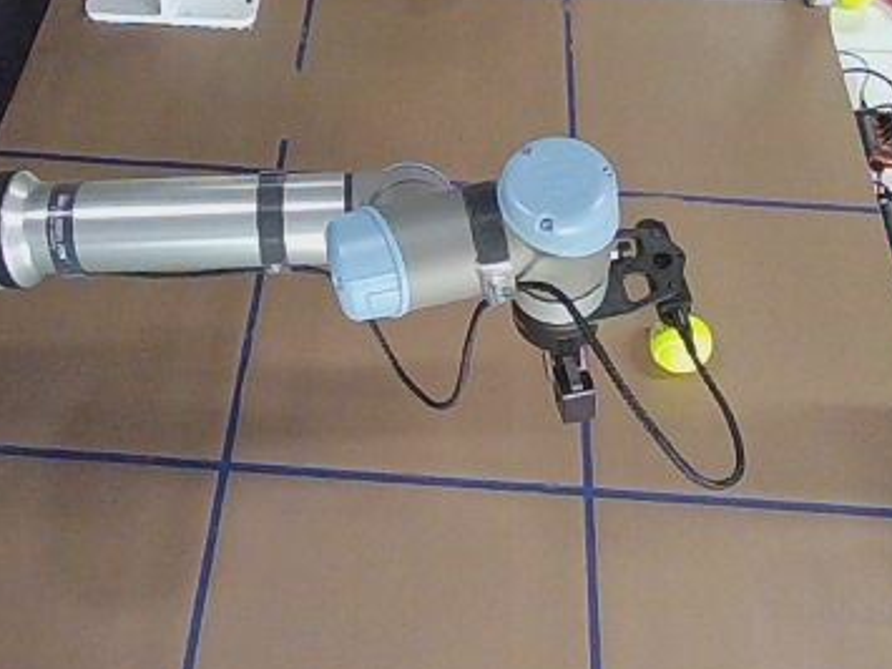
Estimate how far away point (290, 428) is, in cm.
104.7
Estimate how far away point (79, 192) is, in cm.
73.1
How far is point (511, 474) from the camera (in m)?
1.015
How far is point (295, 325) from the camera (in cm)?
111.9
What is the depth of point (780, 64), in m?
1.366
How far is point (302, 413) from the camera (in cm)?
105.7
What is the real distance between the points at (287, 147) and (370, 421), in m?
0.413
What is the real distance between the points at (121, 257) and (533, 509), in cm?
53.0
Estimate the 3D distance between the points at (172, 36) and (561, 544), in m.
0.904
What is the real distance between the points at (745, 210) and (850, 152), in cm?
19.1
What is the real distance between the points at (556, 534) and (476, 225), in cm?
52.0
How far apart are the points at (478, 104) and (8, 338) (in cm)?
68.9
